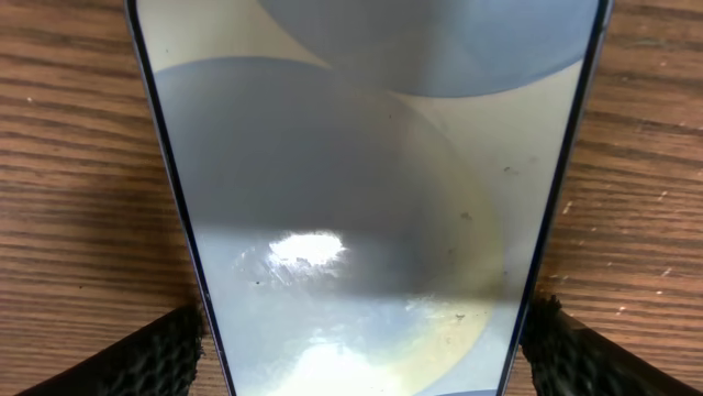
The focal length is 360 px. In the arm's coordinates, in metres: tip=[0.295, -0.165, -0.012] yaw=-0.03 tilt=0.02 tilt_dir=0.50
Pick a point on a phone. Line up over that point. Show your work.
Phone: at (367, 119)
Spot straight below the gripper: (349, 325)
Error right in the image ≈ 0.003 m
Error up in the image ≈ 0.056 m
Image right, in the arm's axes = (cos(yaw), sin(yaw)) = (cos(-0.03), sin(-0.03)) = (1.000, -0.030)
Image up, in the arm's axes = (-sin(yaw), cos(yaw)) = (0.030, 1.000)
Move = error right * image right + error up * image up = 0.003 * (1.000, -0.030) + 0.056 * (0.030, 1.000) = (0.005, 0.056) m
Target = tip + move = (0.295, -0.165) + (0.005, 0.056) = (0.300, -0.109) m
Distance to move = sqrt(0.005^2 + 0.056^2) = 0.056 m
Lined up before moving (within 0.02 m)? 0.056 >= 0.02, so no
